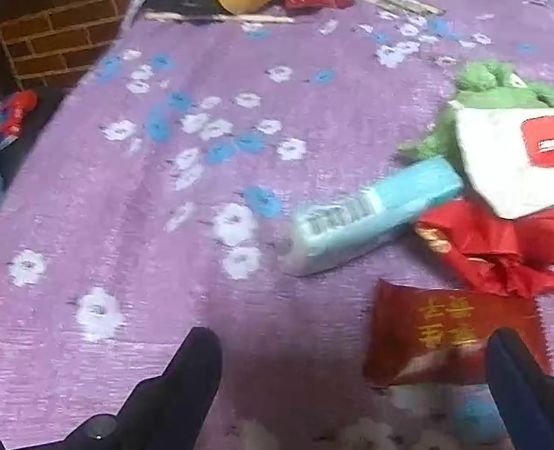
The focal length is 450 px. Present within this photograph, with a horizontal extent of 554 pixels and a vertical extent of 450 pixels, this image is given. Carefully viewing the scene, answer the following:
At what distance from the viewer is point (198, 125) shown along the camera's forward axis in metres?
0.318

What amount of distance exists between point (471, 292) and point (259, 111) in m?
0.214

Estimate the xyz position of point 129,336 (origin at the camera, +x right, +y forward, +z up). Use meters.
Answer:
(-0.071, 0.200, -0.051)

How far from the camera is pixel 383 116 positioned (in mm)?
296

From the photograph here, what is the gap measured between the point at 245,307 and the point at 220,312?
0.039ft

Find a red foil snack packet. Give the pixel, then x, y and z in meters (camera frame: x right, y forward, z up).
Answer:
[450, 338], at (0.061, 0.149, -0.041)

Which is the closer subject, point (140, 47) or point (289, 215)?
point (289, 215)

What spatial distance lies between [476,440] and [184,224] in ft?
0.592

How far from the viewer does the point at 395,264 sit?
0.211 metres

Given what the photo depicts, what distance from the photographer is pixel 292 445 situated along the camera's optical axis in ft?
0.521

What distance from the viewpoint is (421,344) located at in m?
0.149

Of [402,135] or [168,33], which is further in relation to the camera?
[168,33]

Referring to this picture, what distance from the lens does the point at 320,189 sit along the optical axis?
25.8 cm

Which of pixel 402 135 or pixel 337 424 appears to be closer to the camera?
pixel 337 424

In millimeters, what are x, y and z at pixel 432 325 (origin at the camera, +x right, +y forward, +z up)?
(55, 153, -37)

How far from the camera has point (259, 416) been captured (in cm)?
16.9

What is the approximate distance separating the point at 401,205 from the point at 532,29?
1.211 ft

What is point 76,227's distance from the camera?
0.848 ft
